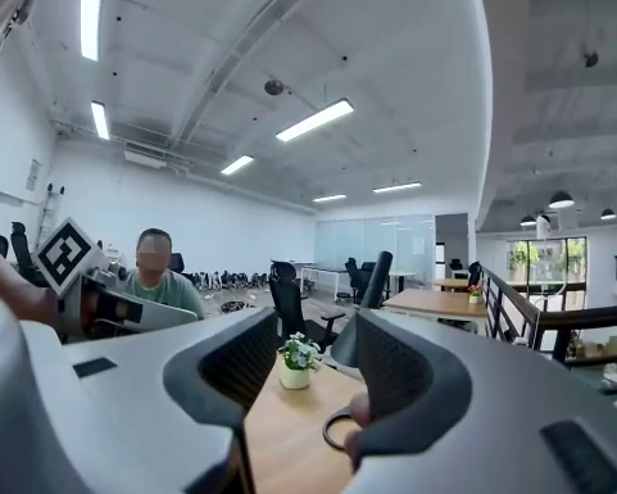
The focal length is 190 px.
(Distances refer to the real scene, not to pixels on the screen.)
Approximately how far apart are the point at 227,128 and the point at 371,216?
14.435ft

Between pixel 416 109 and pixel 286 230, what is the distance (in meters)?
4.996

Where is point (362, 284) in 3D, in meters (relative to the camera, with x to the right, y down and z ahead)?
(0.987, 0.703, 3.501)

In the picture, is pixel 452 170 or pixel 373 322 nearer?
pixel 373 322

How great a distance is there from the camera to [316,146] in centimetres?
400.3

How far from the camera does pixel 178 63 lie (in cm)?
154.9

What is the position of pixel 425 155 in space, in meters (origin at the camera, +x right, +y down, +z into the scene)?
(2.743, -2.070, 3.728)

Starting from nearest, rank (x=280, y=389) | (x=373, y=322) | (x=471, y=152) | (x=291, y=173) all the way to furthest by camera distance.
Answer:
(x=373, y=322), (x=280, y=389), (x=471, y=152), (x=291, y=173)

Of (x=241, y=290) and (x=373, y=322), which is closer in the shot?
(x=373, y=322)

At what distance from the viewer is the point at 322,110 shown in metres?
1.799

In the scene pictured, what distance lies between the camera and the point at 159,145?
317.2 centimetres

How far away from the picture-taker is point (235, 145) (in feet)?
13.313

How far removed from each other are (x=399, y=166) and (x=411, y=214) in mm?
1354

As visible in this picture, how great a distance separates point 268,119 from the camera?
310.9 centimetres

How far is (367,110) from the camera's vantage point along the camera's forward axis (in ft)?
8.643

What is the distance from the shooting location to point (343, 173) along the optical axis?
538.6cm

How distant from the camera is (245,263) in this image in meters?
5.527

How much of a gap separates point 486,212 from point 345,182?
4.104 meters

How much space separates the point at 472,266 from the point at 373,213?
11.645 feet

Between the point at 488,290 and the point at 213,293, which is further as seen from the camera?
the point at 213,293

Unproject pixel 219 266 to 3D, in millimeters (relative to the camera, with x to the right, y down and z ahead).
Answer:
(-2369, 555, 4998)

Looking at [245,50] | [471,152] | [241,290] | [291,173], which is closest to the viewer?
[245,50]

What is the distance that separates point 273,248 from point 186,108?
14.809ft
